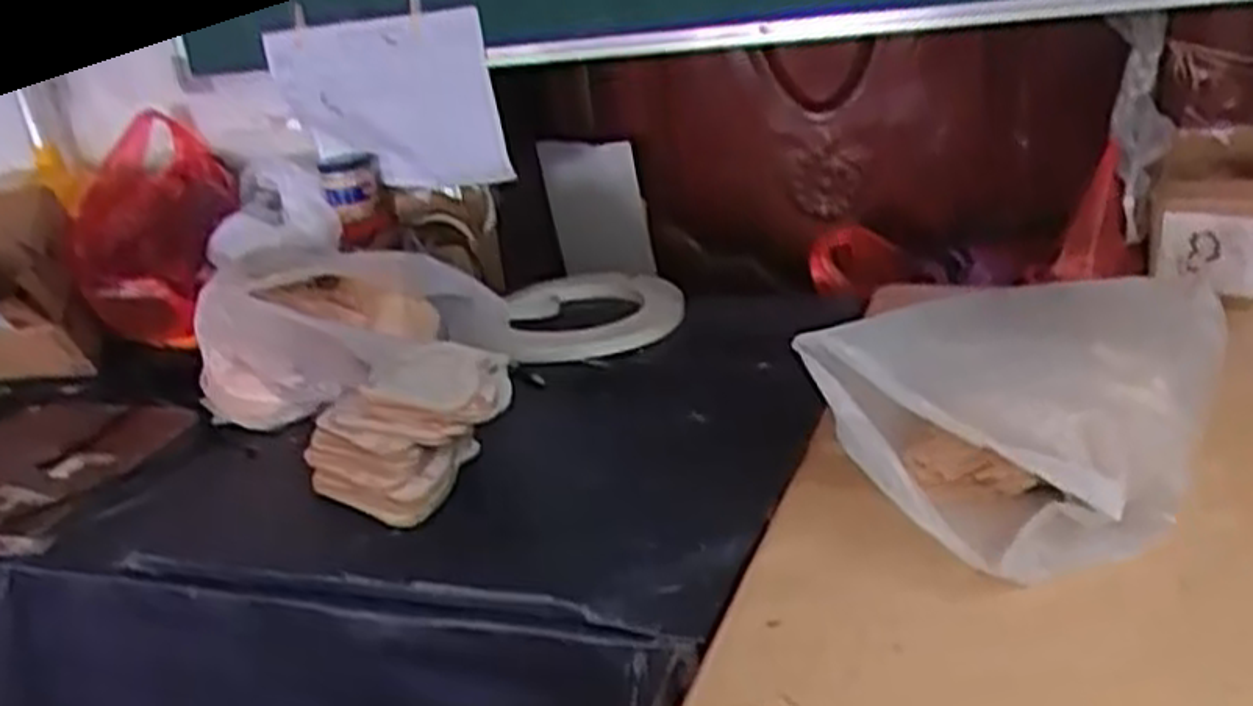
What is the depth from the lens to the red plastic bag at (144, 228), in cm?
144.3
